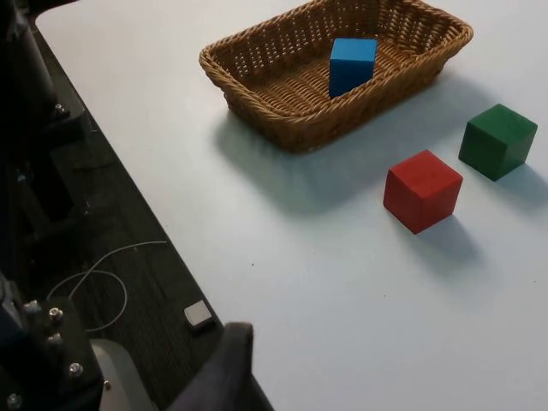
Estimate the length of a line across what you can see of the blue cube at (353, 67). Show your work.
Actual size ≈ 5.0 cm
Edges: (329, 67), (373, 68)
Size in the image = √((373 - 329)² + (68 - 67)²) = 44 px
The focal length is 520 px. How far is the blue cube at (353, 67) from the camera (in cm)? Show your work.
Distance = focal length × actual size / size in the image = 520 × 5.0 / 44 = 59.1 cm
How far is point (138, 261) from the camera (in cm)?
142.5
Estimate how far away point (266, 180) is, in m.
0.560
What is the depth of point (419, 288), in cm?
45.6
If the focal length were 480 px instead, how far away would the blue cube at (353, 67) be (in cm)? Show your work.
Distance = focal length × actual size / size in the image = 480 × 5.0 / 44 = 54.5 cm
